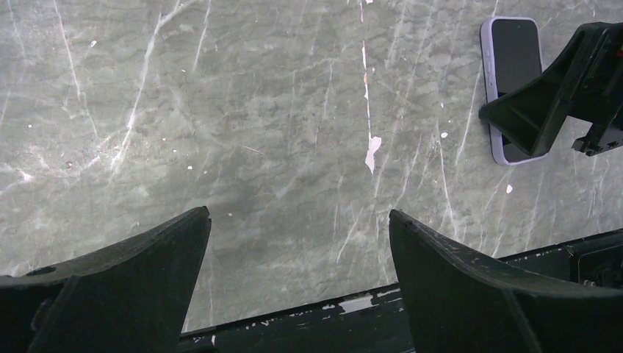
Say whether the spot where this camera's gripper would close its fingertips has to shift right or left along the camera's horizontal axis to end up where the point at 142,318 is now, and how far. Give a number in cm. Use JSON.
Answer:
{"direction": "left", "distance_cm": 4.3}

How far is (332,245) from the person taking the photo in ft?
0.87

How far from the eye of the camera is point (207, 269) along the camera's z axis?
0.23m

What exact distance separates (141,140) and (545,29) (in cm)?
43.7

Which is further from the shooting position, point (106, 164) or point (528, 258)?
point (528, 258)

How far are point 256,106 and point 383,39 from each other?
0.13 meters

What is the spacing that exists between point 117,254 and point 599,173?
52.8cm

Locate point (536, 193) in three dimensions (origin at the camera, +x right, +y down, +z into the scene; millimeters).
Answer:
(258, 17, 358)

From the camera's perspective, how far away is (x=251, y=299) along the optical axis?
24.3 cm

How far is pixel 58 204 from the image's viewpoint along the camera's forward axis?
19.8 cm

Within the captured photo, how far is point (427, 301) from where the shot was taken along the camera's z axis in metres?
0.10

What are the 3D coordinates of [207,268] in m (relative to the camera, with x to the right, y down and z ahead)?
(-0.075, 0.065, 0.231)

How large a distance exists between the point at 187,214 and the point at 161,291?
35 millimetres

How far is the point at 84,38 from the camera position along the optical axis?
20.1cm

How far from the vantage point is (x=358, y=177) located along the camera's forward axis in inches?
10.79

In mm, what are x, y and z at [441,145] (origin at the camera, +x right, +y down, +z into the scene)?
(127, -32, 307)

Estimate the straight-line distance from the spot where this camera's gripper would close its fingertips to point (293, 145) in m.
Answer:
0.11

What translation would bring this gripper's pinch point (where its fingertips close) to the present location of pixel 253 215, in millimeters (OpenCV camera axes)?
(-37, 11, 93)

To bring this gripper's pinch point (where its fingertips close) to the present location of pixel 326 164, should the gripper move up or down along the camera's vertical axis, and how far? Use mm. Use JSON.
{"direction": "up", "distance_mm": 29}

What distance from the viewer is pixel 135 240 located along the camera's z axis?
102 millimetres

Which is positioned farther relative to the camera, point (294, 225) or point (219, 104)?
point (294, 225)

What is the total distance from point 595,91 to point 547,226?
0.622 ft

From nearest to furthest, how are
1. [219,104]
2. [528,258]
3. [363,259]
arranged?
[219,104] < [363,259] < [528,258]

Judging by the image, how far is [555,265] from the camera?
36.9 cm

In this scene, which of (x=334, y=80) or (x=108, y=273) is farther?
(x=334, y=80)

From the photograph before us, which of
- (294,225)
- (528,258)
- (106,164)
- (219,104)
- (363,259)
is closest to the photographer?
(106,164)

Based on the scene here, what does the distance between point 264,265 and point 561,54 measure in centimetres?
27.0
